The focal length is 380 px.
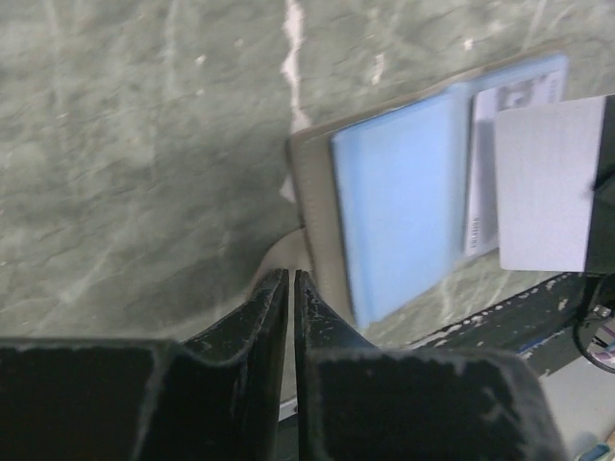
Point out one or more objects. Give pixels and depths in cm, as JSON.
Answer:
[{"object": "grey-white credit card", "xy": [548, 187], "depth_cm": 15.5}, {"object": "open card holder", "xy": [399, 197], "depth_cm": 15.9}]

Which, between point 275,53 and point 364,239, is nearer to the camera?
point 275,53

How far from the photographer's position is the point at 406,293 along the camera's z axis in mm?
187

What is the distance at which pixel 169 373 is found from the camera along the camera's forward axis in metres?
0.034

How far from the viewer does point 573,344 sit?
1.156 ft

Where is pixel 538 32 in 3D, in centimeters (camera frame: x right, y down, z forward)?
(11.1, -9.6, 17.7)

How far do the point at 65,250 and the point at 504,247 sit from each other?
0.597 feet

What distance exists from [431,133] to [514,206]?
51mm

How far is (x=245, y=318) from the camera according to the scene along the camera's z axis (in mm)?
96

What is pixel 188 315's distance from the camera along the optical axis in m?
0.147

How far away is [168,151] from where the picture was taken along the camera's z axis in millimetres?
120

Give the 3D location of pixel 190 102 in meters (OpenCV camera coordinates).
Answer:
(-0.036, -0.041, 0.117)

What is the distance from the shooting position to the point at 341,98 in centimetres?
14.2

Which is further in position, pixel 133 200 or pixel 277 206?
pixel 277 206

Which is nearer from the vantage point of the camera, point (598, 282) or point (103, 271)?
point (103, 271)

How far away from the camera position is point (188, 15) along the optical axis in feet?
0.355

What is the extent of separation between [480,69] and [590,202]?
7.3cm
